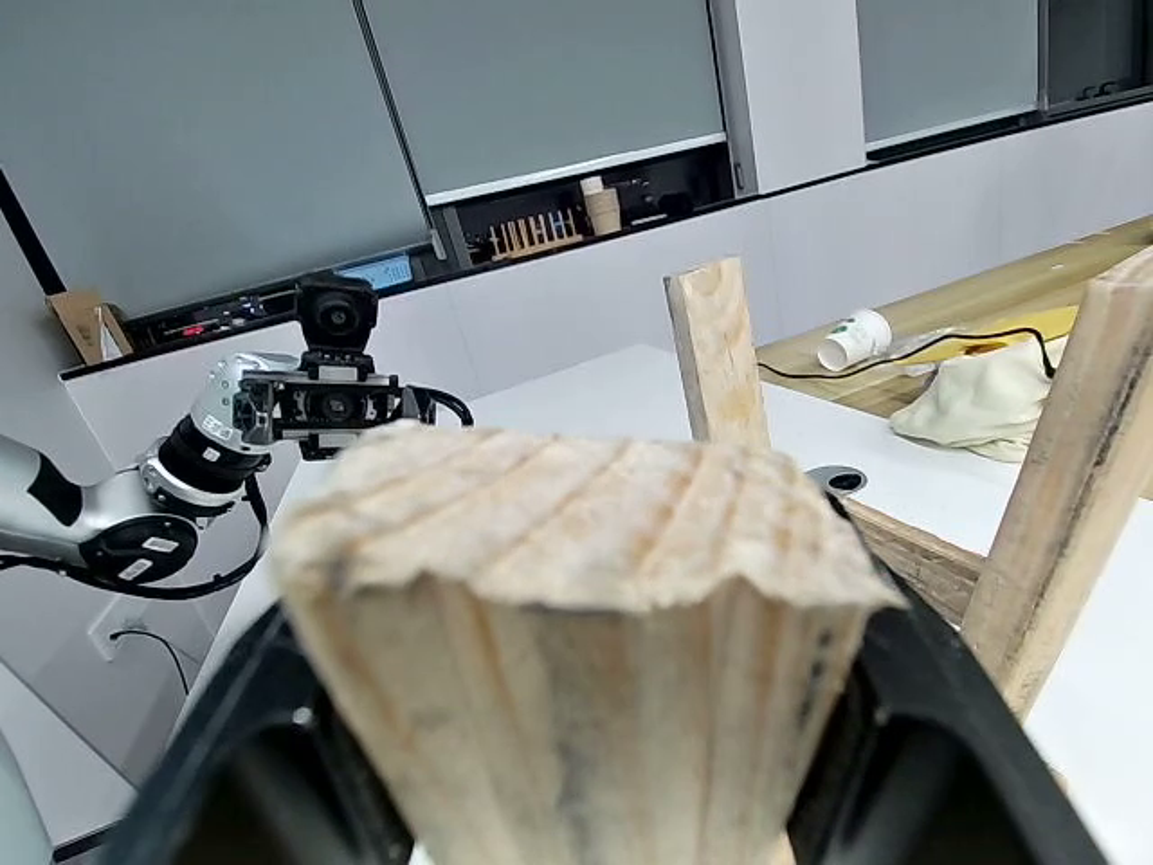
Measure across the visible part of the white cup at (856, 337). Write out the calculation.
True size ≈ 11.9 cm
Opposite edges: (817, 357), (887, 323)
Size in the image = √((887 − 817)² + (357 − 323)²) = 78 px
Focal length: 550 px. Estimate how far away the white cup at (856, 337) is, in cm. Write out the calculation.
Distance = focal length × true size / size in the image = 550 × 11.9 / 78 = 83.9 cm
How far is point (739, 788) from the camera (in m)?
0.062
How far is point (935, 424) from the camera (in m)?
0.506
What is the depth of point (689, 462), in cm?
6.9
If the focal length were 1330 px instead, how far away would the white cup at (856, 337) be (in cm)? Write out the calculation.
Distance = focal length × true size / size in the image = 1330 × 11.9 / 78 = 202.9 cm
